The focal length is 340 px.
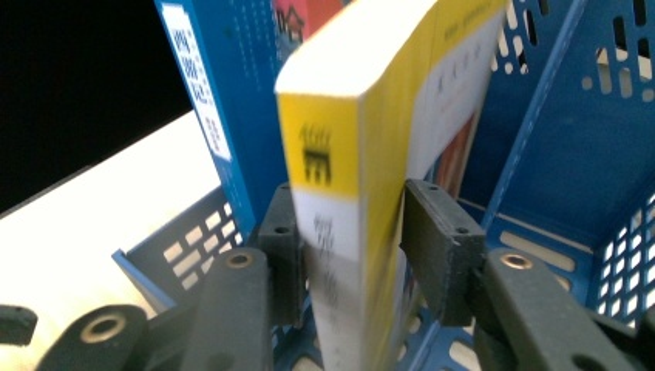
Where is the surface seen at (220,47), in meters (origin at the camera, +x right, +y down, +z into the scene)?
(-0.051, -0.066, 0.160)

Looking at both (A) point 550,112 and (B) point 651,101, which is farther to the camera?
(A) point 550,112

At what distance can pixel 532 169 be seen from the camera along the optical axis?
0.280m

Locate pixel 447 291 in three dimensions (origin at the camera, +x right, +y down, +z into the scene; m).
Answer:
(0.027, 0.024, 0.074)

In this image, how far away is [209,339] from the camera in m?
0.049

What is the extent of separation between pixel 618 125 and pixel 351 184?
0.849 ft

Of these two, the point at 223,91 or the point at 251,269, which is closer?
the point at 251,269

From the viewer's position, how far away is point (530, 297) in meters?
0.057

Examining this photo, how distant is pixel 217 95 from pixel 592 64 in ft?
0.779

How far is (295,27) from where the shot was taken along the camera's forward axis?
0.115 metres

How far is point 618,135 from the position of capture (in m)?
0.232

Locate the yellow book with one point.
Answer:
(363, 178)

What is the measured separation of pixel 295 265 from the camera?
7.7 cm

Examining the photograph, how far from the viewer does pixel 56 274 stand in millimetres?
299

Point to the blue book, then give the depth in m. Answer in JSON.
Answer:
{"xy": [232, 99], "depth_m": 0.176}

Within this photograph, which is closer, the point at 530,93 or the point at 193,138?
the point at 530,93

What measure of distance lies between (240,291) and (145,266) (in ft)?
0.612

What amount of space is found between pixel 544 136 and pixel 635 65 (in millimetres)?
68

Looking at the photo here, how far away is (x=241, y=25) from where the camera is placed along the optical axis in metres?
0.164
